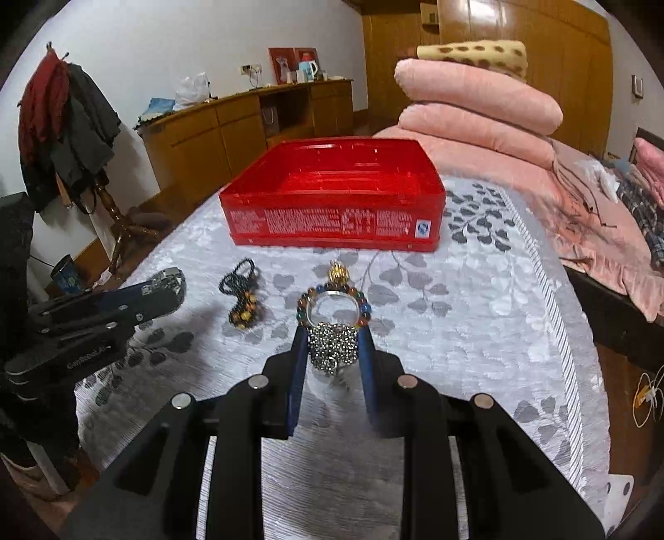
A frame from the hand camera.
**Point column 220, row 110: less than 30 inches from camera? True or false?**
False.

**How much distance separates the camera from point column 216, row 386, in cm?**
Close to 16.8 centimeters.

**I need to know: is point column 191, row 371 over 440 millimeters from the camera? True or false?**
False.

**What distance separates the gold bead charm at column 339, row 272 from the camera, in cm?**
Maybe 24.3 centimeters.

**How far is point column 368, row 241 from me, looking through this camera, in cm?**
Maybe 26.4 centimeters.

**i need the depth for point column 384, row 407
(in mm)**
Point column 384, row 407 sits about 67 millimeters away.

